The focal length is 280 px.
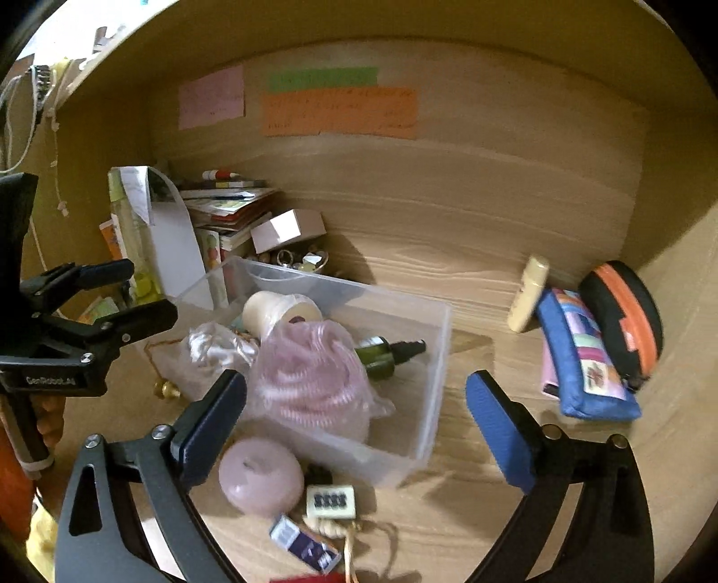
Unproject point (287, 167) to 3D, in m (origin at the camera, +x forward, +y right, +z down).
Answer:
(0.345, -0.092, -0.180)

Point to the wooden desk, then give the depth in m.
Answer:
(471, 507), 0.156 m

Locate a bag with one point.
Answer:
[310,377]

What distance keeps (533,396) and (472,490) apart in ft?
0.43

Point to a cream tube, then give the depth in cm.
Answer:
[530,294], 28.4 cm

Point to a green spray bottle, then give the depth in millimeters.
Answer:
(386,352), 243 millimeters

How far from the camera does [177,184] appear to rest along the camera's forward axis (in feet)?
1.21

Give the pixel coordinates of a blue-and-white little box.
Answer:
(305, 545)

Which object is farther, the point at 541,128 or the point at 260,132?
the point at 260,132

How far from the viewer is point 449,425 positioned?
0.22 metres

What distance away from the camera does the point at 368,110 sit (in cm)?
27.5

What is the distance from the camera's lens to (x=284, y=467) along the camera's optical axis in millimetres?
157

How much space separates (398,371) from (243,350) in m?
0.15

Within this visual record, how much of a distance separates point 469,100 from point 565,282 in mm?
270

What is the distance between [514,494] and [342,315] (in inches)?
9.91

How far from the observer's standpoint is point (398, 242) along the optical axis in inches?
14.20

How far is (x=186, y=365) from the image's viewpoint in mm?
188

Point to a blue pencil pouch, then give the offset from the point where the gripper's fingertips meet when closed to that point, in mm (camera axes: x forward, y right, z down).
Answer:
(584, 359), offset (65, 219, 22)

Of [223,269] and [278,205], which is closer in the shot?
[223,269]

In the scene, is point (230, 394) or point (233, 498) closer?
point (230, 394)

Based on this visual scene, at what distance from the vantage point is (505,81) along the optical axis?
20.3cm

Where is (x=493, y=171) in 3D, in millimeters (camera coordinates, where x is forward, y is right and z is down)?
(271, 163, -149)

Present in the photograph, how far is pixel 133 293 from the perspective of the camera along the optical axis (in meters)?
0.36
